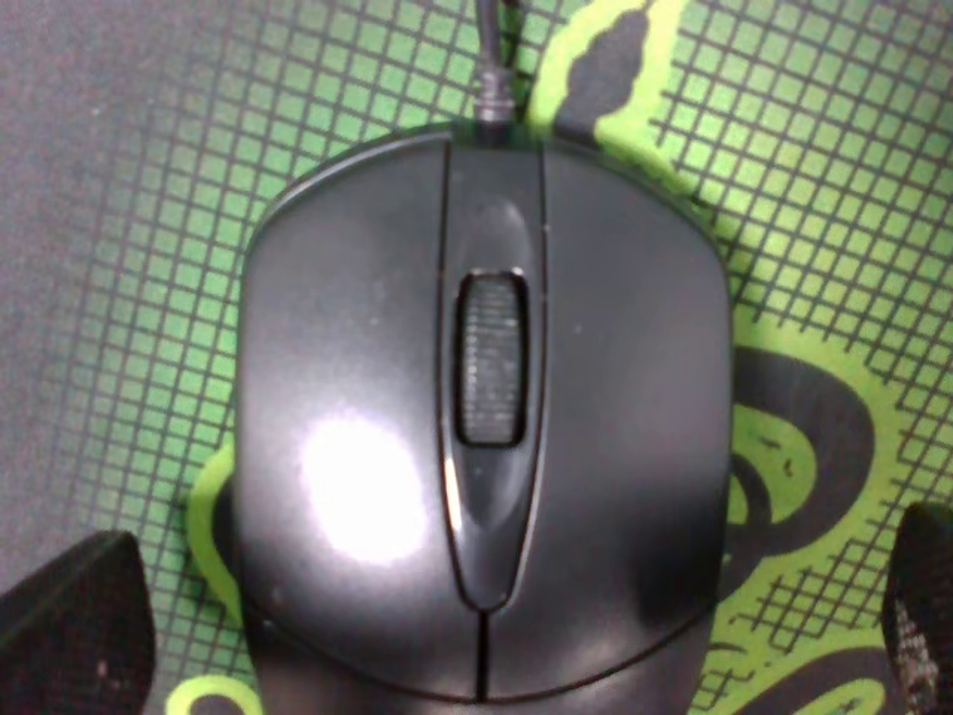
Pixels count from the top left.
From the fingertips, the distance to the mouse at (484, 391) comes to 3.7 cm.
